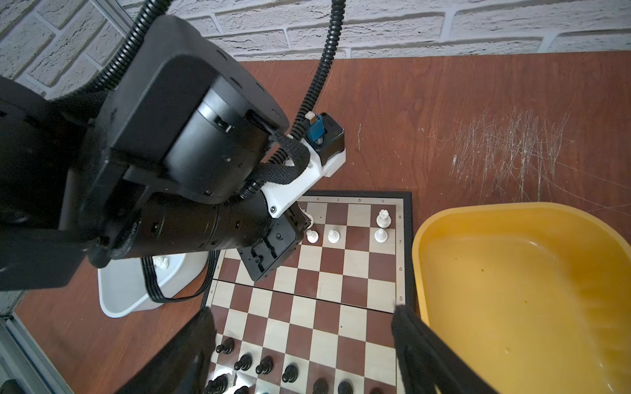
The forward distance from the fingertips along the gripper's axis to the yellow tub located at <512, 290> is 105 mm.
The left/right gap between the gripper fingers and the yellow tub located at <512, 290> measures 230 mm to the right.
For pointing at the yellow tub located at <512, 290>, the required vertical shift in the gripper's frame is down.
